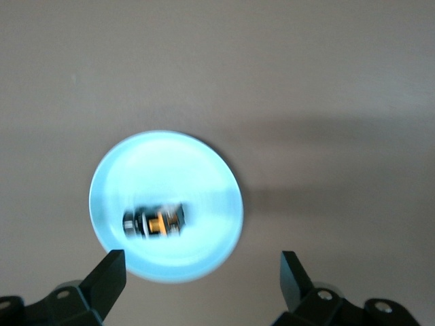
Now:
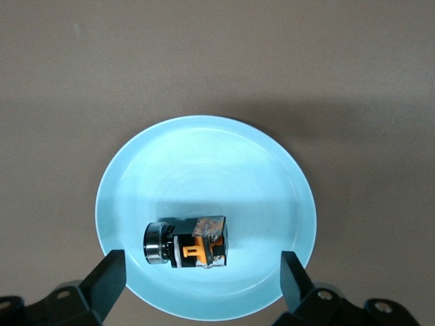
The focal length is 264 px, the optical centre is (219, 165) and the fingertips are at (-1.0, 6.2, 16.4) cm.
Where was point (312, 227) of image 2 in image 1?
[239, 207]
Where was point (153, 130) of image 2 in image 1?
[126, 143]
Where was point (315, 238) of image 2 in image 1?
[242, 214]
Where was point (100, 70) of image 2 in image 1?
[90, 105]
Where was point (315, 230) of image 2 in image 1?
[242, 209]
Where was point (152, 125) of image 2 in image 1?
[125, 140]
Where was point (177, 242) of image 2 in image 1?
[144, 220]
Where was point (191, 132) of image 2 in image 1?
[152, 143]
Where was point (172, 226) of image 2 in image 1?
[142, 209]
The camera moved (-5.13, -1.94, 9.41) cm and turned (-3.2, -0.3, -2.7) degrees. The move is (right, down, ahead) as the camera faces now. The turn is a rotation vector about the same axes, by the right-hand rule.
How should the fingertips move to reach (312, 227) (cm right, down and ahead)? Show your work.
Same point in image 1: (239, 207)
Lens distortion: small
With the camera's turn undone = (239, 207) rotated by (3.2, 0.3, 2.7) degrees = (239, 193)
Shift in x = 239 - 312 = -73 px
Pixels from centre = 239 - 219 = 20 px
Depth = (focal length * move right - pixels from centre * move ahead) / shift = (264 * (-5.13) - 20 * 9.41) / (-73) = (-1354.32 - 188.2) / (-73) = -1542.52 / (-73) = 21.1 cm
Right of the camera = (x - centre x) * depth / focal length = (312 - 219) * 21.1 / 264 = 7.4 cm
Down from the camera = (y - centre y) * depth / focal length = (227 - 165) * 21.1 / 264 = 5.0 cm
Offset = (right, down, depth) - fingertips = (7.4, 5.0, 21.1) - (-1.0, 6.2, 16.4) = (8.4, -1.2, 4.7) cm
Would closing now pinch that exact spot? no
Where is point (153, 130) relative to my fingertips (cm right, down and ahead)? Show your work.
Same point in image 1: (126, 143)
Lens distortion: small
With the camera's turn undone = (126, 143) rotated by (3.2, 0.3, 2.7) degrees = (128, 124)
Shift in x = 128 - 153 = -25 px
Pixels from centre = 128 - 219 = -91 px
Depth = (focal length * move right - pixels from centre * move ahead) / shift = (264 * (-5.13) - (-91) * 9.41) / (-25) = (-1354.32 - (-856.31)) / (-25) = -498.01 / (-25) = 19.9 cm
Right of the camera = (x - centre x) * depth / focal length = (153 - 219) * 19.9 / 264 = -5.0 cm
Down from the camera = (y - centre y) * depth / focal length = (130 - 165) * 19.9 / 264 = -2.6 cm
Offset = (right, down, depth) - fingertips = (-5.0, -2.6, 19.9) - (-1.0, 6.2, 16.4) = (-4.0, -8.8, 3.5) cm
Would closing now pinch that exact spot? no
